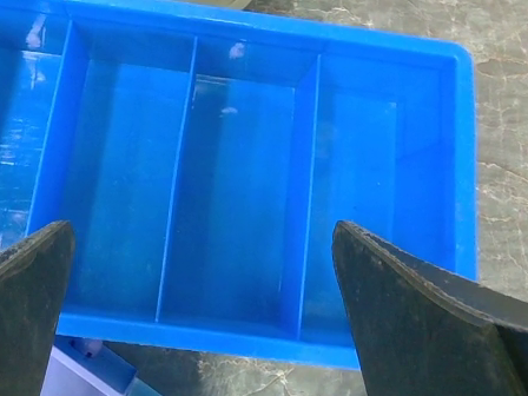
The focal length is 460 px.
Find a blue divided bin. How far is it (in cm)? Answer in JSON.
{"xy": [203, 140], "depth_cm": 34.4}
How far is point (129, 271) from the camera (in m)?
0.320
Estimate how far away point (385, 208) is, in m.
0.343
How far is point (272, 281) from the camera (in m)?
0.325
